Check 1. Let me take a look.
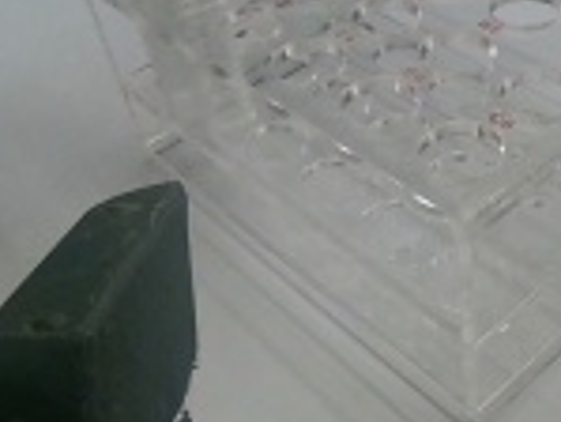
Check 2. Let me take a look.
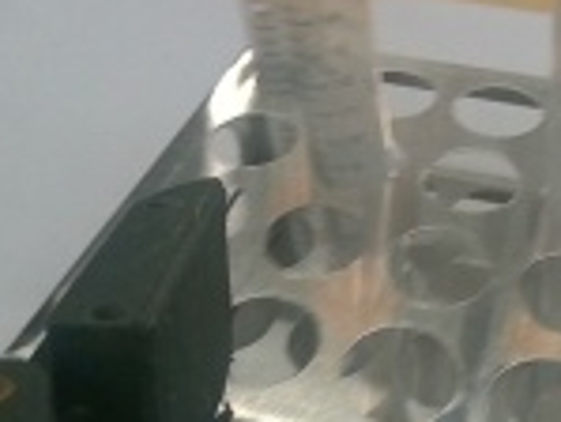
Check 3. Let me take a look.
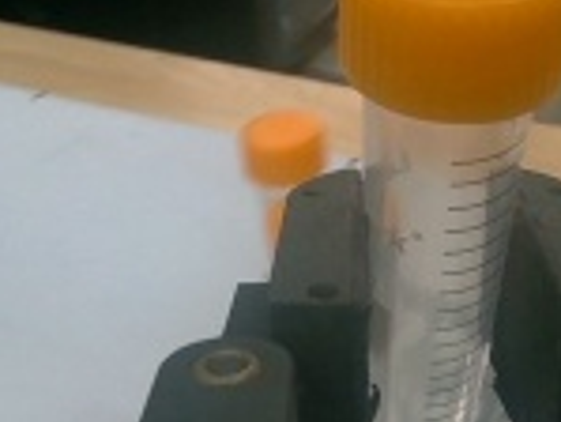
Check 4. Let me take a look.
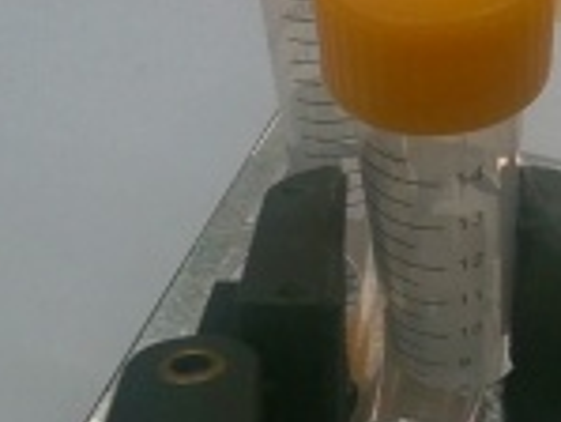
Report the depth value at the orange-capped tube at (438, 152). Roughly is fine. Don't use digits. seventy millimetres
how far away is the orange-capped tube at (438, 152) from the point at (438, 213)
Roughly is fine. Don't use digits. eight millimetres
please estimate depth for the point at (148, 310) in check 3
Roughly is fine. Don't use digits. three hundred forty-five millimetres
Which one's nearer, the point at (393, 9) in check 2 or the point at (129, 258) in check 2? the point at (129, 258) in check 2
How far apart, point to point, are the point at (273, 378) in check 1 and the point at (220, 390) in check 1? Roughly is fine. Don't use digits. fourteen millimetres
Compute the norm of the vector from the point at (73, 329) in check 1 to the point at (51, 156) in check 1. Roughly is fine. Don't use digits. two hundred forty millimetres
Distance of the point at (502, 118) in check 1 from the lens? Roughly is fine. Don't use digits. one hundred sixty-six millimetres
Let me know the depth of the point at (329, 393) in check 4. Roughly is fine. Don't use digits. seventy-four millimetres
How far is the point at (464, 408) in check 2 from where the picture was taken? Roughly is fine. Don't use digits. one hundred nineteen millimetres
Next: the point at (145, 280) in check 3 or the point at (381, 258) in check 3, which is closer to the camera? the point at (381, 258) in check 3
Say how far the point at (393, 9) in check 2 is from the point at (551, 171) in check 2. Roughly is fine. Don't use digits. two hundred fourteen millimetres
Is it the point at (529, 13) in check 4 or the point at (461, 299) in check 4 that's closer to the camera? the point at (529, 13) in check 4
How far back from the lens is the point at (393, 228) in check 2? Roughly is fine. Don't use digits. one hundred forty-nine millimetres
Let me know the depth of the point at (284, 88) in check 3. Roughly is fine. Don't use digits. five hundred twenty-eight millimetres
